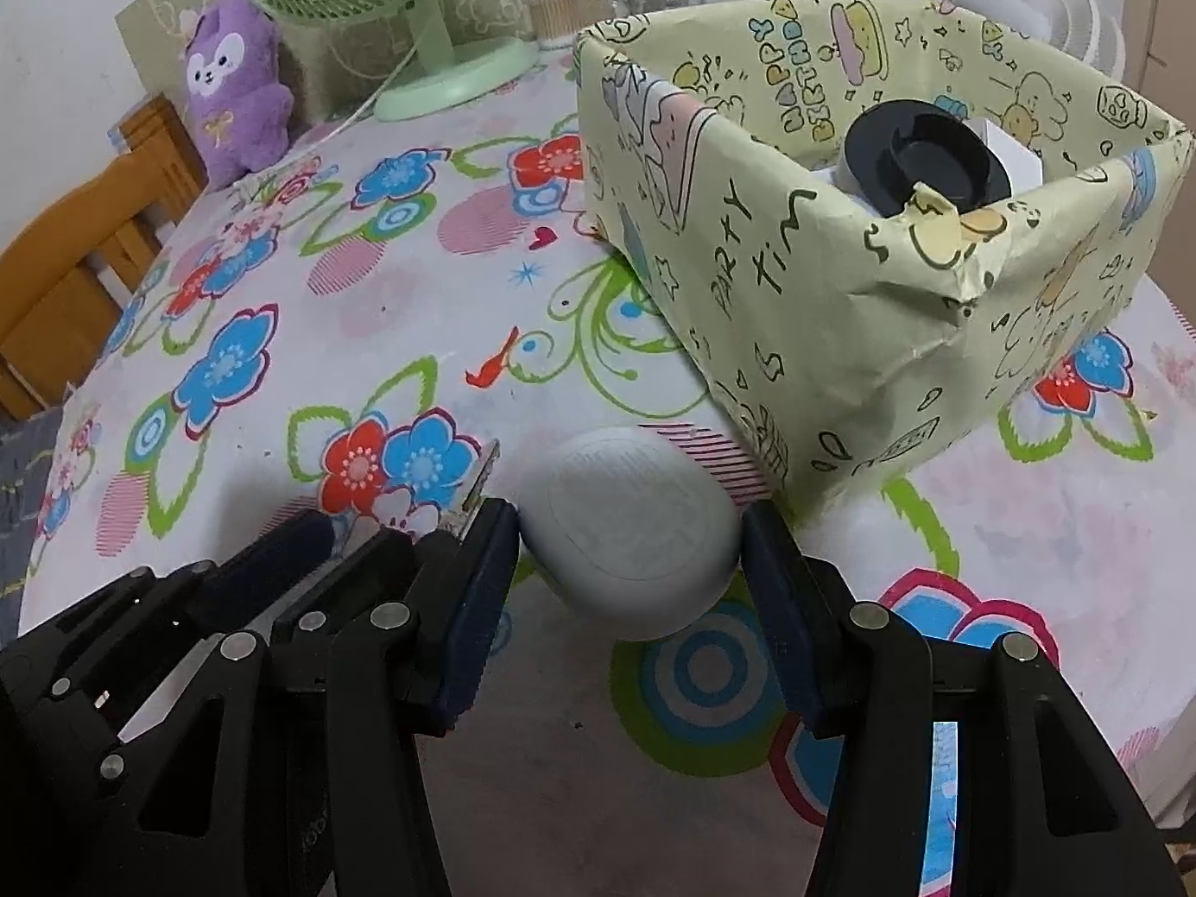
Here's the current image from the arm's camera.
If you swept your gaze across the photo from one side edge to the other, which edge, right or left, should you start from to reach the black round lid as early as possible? Right.
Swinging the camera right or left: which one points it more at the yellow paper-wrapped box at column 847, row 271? Right.
